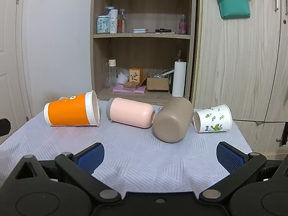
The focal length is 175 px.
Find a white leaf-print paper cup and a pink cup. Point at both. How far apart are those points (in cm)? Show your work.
White leaf-print paper cup: at (213, 122), depth ≈ 39.8 cm
Pink cup: at (131, 112), depth ≈ 41.2 cm
Offset across the image ≈ 19.5 cm
Depth offset = 41.2 - 39.8 = 1.4 cm
Distance = sqrt(offset across the image^2 + depth offset^2) = sqrt(19.5^2 + 1.4^2) = 19.6 cm
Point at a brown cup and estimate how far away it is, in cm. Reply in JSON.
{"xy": [172, 120], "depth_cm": 34.9}
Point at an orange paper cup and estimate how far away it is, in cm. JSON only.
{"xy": [72, 110], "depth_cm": 37.4}
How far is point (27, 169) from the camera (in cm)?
6.7
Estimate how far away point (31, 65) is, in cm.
118.6
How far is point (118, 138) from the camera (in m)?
0.380
